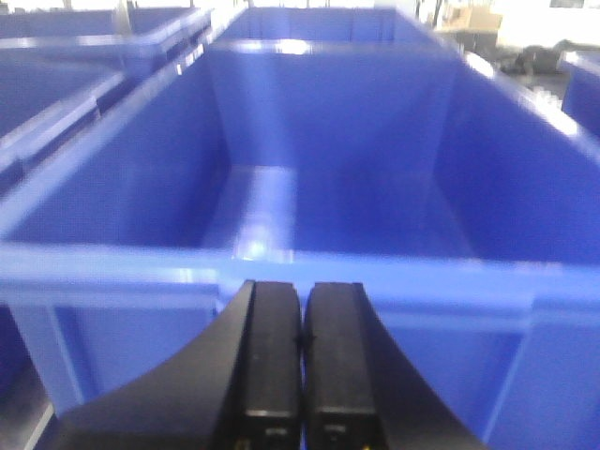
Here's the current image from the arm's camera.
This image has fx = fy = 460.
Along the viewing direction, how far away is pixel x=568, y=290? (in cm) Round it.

Pixel x=568, y=290 sits about 18 centimeters away.

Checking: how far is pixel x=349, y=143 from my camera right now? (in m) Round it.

0.61 meters, roughly.

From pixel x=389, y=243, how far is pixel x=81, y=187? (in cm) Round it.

Estimated: 32 centimeters.

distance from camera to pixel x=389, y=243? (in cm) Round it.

Estimated at 48 centimeters.

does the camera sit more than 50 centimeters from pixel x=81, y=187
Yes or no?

no

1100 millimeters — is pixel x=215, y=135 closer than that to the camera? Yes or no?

yes

